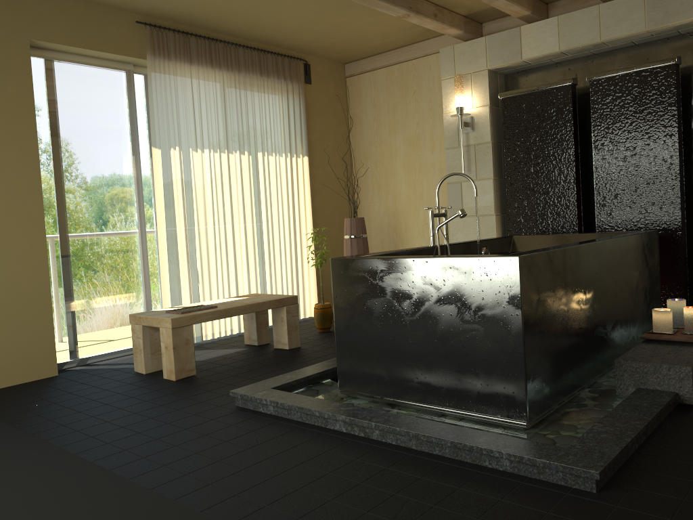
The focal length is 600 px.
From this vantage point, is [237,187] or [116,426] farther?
[237,187]

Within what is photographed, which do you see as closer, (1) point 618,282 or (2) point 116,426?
(2) point 116,426

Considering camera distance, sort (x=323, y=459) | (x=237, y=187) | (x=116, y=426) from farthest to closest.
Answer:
(x=237, y=187)
(x=116, y=426)
(x=323, y=459)

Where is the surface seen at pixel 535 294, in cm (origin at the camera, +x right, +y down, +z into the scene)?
(81, 19, 258)

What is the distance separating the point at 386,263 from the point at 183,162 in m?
2.65

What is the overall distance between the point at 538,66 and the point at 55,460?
14.9ft

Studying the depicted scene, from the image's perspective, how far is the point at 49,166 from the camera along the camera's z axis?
14.2ft

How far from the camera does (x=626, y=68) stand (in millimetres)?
4369

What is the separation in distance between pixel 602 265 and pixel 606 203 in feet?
4.98

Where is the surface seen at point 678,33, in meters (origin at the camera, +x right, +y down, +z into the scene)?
(2.41, -1.58, 4.36)

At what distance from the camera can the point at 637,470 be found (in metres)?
2.10

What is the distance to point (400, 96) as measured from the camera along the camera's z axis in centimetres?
608

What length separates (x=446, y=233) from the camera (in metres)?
3.94

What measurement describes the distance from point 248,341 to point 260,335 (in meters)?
0.12

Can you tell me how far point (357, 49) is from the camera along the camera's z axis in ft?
19.7

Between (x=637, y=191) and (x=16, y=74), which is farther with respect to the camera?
(x=637, y=191)

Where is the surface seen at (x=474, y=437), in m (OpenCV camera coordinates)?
(0.49, 0.71, 2.29)

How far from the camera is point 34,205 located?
4.08m

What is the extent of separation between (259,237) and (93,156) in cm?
160

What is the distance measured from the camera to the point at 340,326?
125 inches

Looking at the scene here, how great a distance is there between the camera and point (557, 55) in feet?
15.7

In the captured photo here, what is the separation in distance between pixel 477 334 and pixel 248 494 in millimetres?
1164

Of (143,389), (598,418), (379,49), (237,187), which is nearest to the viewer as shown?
(598,418)
